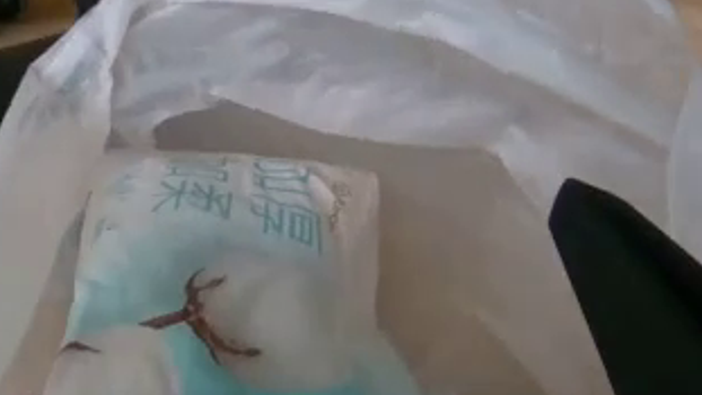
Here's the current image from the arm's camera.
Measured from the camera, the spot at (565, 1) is 20.3 centimetres away.
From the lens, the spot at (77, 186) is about 20.0 centimetres away.
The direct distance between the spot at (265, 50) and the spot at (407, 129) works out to 4.7 centimetres.
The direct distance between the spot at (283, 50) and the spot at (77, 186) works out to 7.1 centimetres.
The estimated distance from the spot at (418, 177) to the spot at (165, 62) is 8.4 centimetres.
